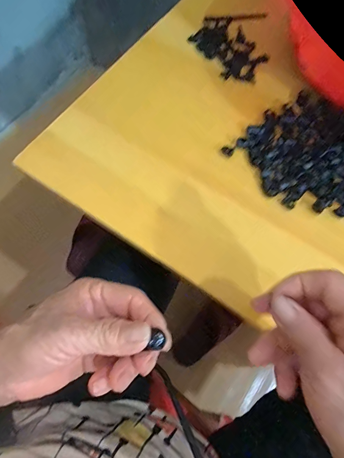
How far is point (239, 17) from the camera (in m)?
0.434
